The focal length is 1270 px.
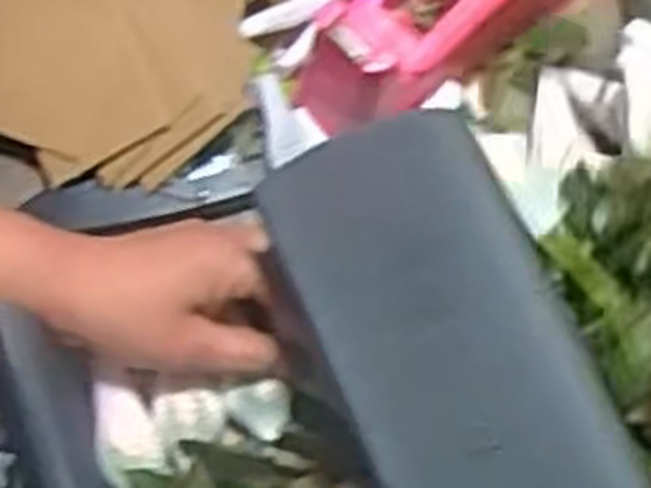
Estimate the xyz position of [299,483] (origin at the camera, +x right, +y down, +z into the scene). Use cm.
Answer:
(-1.3, 11.4, 61.0)

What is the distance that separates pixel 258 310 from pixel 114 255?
74mm

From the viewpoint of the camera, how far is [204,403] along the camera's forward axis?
61.6cm

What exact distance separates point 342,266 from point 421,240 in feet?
0.113

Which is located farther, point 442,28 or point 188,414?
point 442,28

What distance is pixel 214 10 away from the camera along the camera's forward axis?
27.88 inches

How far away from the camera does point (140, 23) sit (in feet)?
2.343

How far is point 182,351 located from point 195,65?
19.7 cm

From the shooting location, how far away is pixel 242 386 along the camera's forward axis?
0.617 metres

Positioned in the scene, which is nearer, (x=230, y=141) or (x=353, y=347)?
(x=353, y=347)

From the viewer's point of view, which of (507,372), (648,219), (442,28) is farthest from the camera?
(442,28)

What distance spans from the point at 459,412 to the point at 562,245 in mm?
149

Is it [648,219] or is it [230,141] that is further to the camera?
[230,141]

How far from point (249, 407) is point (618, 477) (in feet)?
0.645

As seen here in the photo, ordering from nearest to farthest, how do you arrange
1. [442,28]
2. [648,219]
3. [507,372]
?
[507,372], [648,219], [442,28]

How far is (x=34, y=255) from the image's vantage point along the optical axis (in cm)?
56.9

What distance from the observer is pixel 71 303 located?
56.9cm

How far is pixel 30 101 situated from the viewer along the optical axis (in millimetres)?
731

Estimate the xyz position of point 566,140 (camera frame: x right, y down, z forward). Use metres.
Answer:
(0.121, -0.052, 0.640)

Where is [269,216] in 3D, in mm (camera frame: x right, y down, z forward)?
(-23, -12, 530)

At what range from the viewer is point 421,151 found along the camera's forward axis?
0.527 metres

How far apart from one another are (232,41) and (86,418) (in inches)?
9.04

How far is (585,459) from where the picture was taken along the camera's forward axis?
486mm
